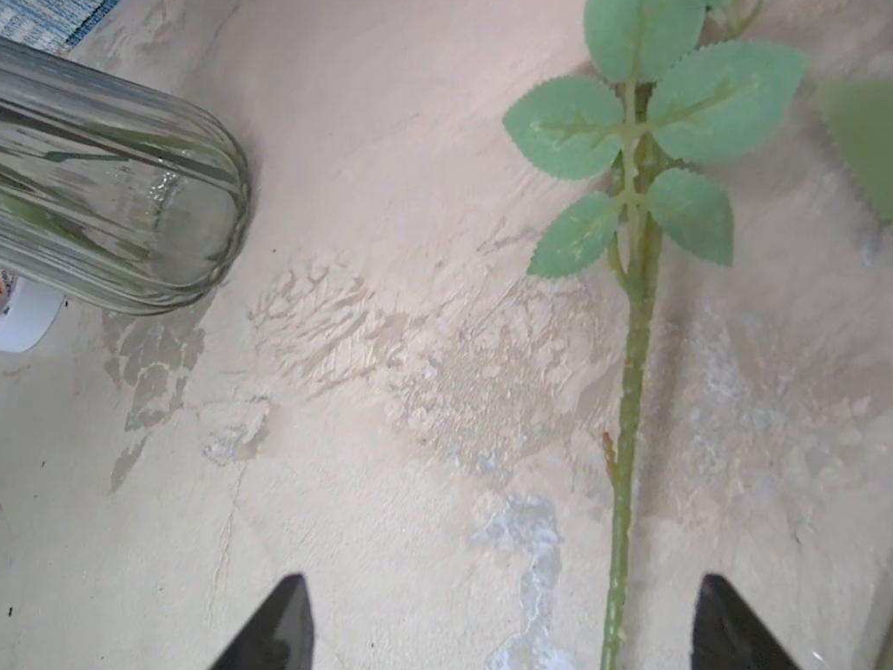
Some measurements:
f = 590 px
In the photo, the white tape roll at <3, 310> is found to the left of the gripper.
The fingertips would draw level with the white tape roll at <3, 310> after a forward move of 25.4cm.
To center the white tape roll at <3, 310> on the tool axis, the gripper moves 32.7cm left and 8.8cm down.
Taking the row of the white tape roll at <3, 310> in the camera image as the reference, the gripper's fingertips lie below it.
